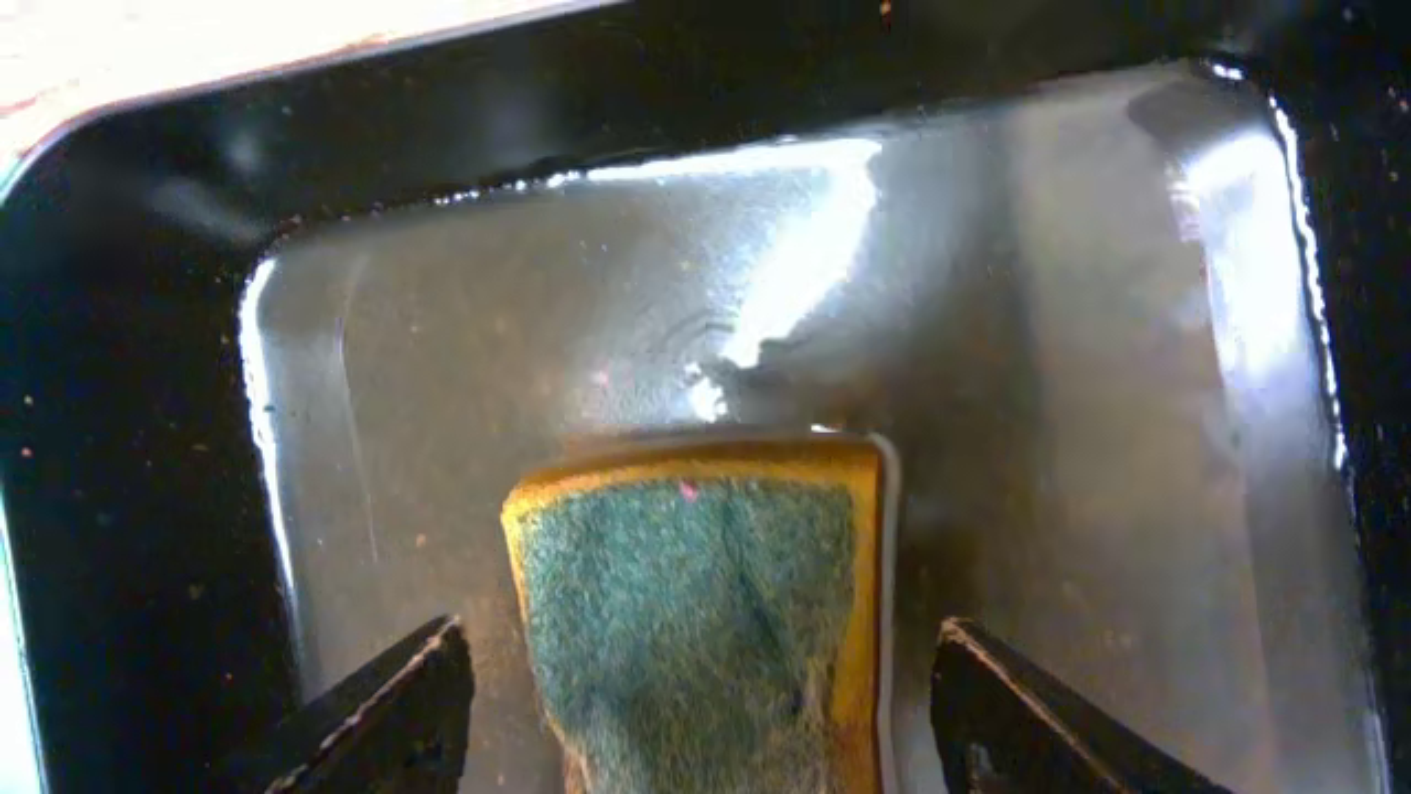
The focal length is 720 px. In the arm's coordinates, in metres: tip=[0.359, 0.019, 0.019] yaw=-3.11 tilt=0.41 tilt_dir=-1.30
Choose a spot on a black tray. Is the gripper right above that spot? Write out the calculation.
Black tray: at (133, 331)
Spot straight below the gripper: (697, 656)
Error right in the image ≈ -0.086 m
Error up in the image ≈ 0.044 m
Image right, in the arm's axes = (cos(yaw), sin(yaw)) = (cos(-3.11), sin(-3.11)) = (-1.000, -0.032)
Image up, in the arm's axes = (-sin(yaw), cos(yaw)) = (0.032, -1.000)
Move = error right × image right + error up × image up = -0.086 × (-1.000, -0.032) + 0.044 × (0.032, -1.000) = (0.087, -0.041) m
Goal = tip + move = (0.359, 0.019) + (0.087, -0.041) = (0.446, -0.022) m
Length of the move = √(0.087² + (-0.041)²) = 0.096 m
Lined up (within 0.02 m)? 0.096 ≥ 0.02, so no
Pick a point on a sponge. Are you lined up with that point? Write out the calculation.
Sponge: at (695, 583)
Spot straight below the gripper: (697, 656)
Error right in the image ≈ 0.001 m
Error up in the image ≈ 0.012 m
Image right, in the arm's axes = (cos(yaw), sin(yaw)) = (cos(-3.11), sin(-3.11)) = (-1.000, -0.032)
Image up, in the arm's axes = (-sin(yaw), cos(yaw)) = (0.032, -1.000)
Move = error right × image right + error up × image up = 0.001 × (-1.000, -0.032) + 0.012 × (0.032, -1.000) = (-0.001, -0.012) m
Goal = tip + move = (0.359, 0.019) + (-0.001, -0.012) = (0.358, 0.007) m
Length of the move = √((-0.001)² + (-0.012)²) = 0.012 m
Lined up (within 0.02 m)? 0.012 < 0.02, so yes
